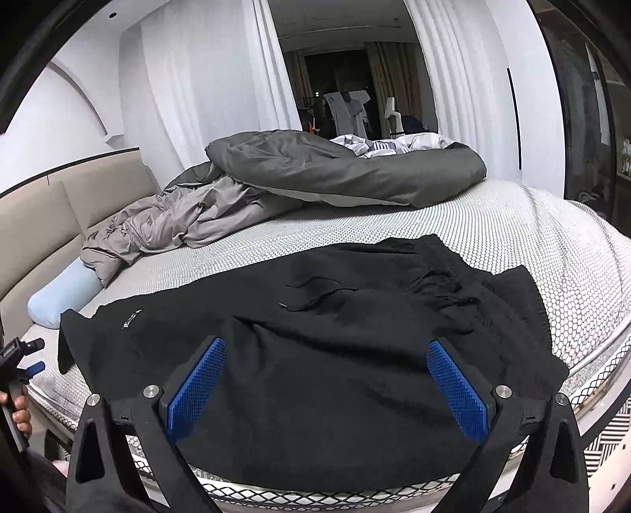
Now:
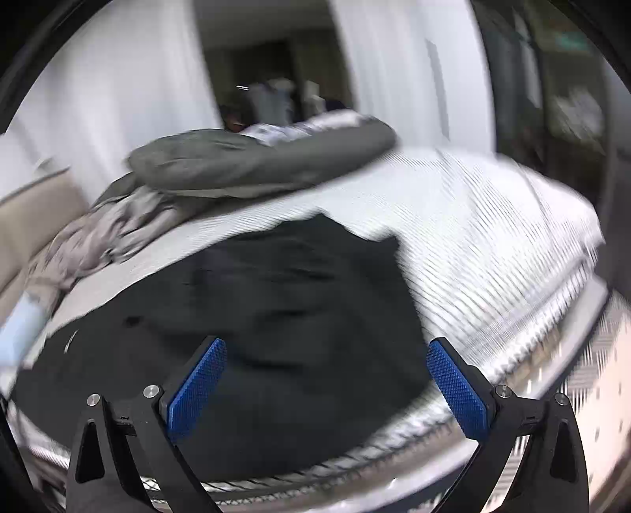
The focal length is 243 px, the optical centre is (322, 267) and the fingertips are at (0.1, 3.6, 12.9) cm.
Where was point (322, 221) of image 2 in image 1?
[435, 244]
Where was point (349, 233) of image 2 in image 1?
[462, 261]
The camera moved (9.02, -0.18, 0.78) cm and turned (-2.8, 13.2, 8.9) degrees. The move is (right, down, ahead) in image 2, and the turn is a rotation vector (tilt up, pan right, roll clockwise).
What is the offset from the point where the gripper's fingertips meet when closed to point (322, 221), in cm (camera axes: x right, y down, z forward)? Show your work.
Match in image 1: (435, 244)
Lens distortion: too large to triangulate
Estimated depth ≈ 36.6 cm
Right of the camera ≈ 0.1 cm
Down from the camera ≈ -7.1 cm
Offset = (right, down, depth) - fingertips = (0.1, -7.1, 36.6) - (0.1, 3.6, 12.9) = (0.0, -10.7, 23.7) cm
Between the fingers? no
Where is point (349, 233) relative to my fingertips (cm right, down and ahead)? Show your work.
Match in image 1: (462, 261)
Lens distortion: too large to triangulate
Estimated depth ≈ 32.2 cm
Right of the camera = (x - centre x) × depth / focal length = (349 - 322) × 32.2 / 243 = 3.6 cm
Down from the camera = (y - centre y) × depth / focal length = (233 - 267) × 32.2 / 243 = -4.5 cm
Offset = (right, down, depth) - fingertips = (3.6, -4.5, 32.2) - (0.1, 3.6, 12.9) = (3.5, -8.1, 19.3) cm
Between the fingers? no
